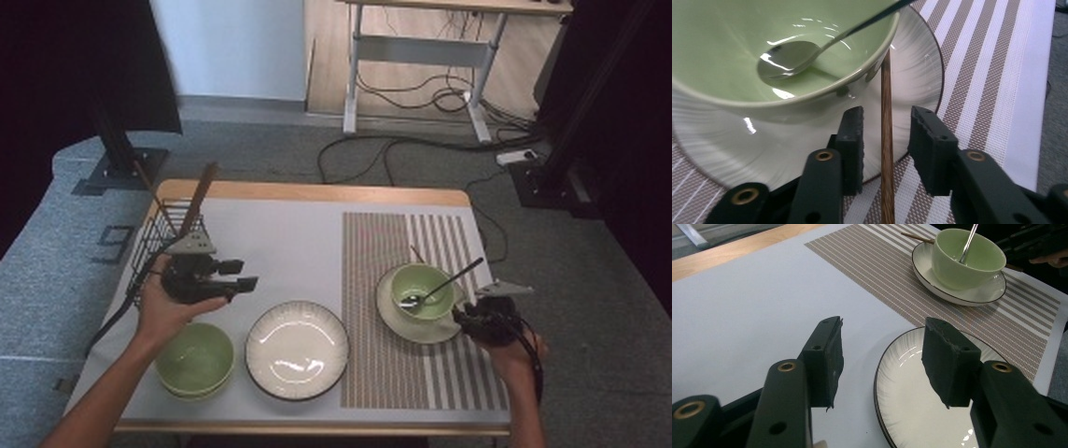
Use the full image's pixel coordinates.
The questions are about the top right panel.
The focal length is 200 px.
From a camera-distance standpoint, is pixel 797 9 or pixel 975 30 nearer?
pixel 797 9

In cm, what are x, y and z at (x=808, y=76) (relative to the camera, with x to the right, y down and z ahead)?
(-4.4, -2.5, 14.6)

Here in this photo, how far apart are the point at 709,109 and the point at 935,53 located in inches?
6.31

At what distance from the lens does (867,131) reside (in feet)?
0.47

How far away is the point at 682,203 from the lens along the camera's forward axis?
126mm

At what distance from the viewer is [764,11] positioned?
0.15m

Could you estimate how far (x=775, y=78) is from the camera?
0.14 m

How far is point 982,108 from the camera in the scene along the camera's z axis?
0.16 meters

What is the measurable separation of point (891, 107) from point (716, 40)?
0.392ft

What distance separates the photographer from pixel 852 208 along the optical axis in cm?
12.5

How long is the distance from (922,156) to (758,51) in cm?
14.1

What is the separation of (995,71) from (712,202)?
0.767 feet

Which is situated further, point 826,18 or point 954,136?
point 826,18

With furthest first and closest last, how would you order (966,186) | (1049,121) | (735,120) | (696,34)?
1. (1049,121)
2. (735,120)
3. (696,34)
4. (966,186)

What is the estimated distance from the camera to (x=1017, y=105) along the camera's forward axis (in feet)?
0.53

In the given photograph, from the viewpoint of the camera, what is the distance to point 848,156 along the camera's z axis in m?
0.07

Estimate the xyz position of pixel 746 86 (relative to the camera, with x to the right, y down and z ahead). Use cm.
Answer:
(-8.4, -1.7, 13.7)
